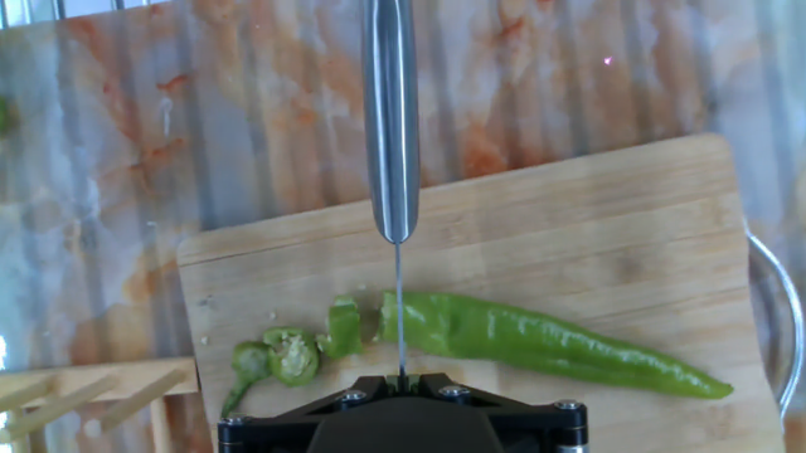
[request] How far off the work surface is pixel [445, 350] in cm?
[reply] 3.8cm
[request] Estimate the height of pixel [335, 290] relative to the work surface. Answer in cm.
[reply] 1.6cm
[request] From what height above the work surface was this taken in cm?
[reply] 36.1cm
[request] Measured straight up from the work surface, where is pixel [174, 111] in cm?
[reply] 0.0cm
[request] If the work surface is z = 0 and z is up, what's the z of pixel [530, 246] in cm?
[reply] 1.6cm
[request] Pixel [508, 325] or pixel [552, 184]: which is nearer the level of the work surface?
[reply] Pixel [552, 184]
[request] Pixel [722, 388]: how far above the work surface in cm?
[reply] 2.4cm
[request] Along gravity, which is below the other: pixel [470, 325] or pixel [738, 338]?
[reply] Pixel [738, 338]
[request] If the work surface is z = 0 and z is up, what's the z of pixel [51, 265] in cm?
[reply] 0.0cm
